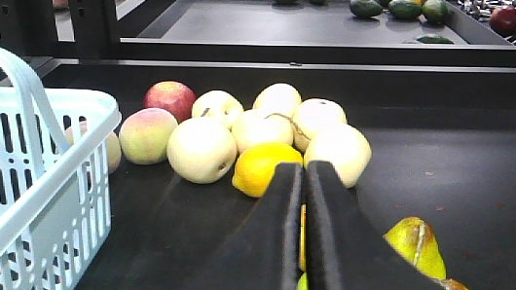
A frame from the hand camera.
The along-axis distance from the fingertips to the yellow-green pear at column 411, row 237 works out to 230 millimetres.
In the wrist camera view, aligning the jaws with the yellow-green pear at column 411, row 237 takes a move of 95 millimetres to the right and 203 millimetres down.
